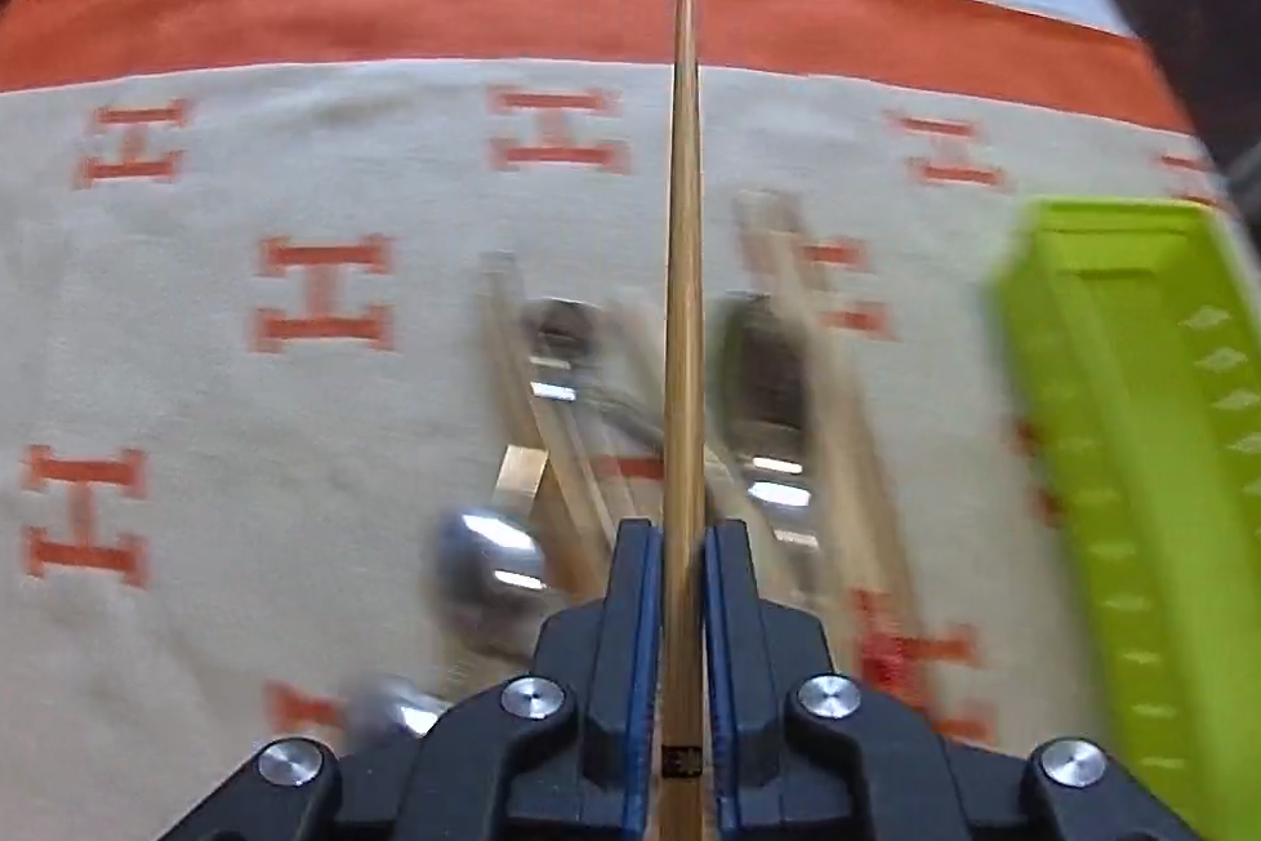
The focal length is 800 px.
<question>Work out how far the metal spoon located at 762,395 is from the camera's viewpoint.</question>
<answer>24.3 centimeters</answer>
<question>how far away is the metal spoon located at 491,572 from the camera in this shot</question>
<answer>21.5 centimeters</answer>
